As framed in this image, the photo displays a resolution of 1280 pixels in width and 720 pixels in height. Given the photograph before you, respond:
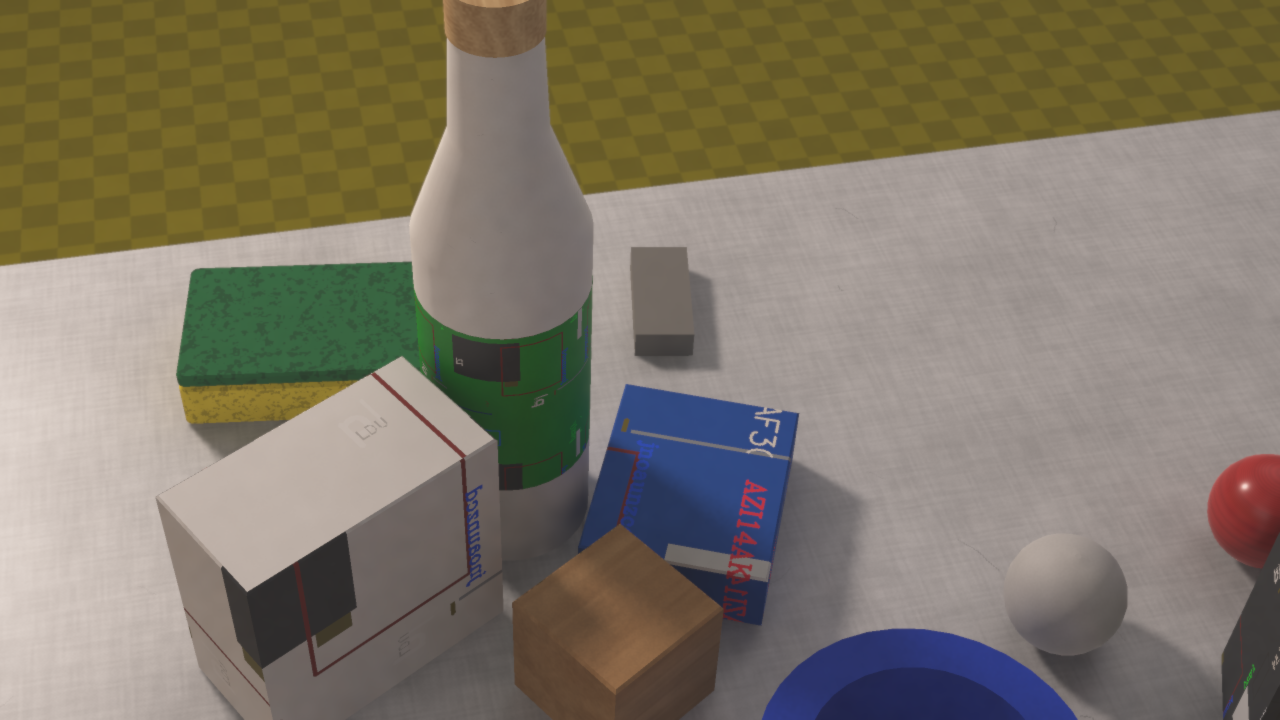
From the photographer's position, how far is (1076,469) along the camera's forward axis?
675 millimetres

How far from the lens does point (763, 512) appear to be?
618 millimetres

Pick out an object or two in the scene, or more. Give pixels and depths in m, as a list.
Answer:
- ball [1065, 594]: 0.583 m
- block [616, 636]: 0.550 m

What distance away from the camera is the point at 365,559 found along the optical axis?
53.6 cm

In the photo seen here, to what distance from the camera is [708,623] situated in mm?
558

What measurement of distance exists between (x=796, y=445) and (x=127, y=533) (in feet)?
0.849

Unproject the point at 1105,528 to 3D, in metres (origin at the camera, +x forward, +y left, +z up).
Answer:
(0.654, -0.178, -0.065)

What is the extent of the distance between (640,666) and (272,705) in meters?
0.118

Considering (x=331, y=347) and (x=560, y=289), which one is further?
(x=331, y=347)

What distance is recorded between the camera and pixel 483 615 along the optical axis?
1.992 feet

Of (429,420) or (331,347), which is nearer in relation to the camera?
(429,420)

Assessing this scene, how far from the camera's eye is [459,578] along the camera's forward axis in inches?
22.91

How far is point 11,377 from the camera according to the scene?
0.690m

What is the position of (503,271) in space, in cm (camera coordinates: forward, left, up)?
(53.3, 4.3, 2.8)

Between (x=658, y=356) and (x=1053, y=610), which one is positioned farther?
(x=658, y=356)

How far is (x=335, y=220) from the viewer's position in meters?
2.034

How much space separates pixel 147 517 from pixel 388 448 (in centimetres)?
14.5

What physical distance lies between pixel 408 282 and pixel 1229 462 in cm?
33.8
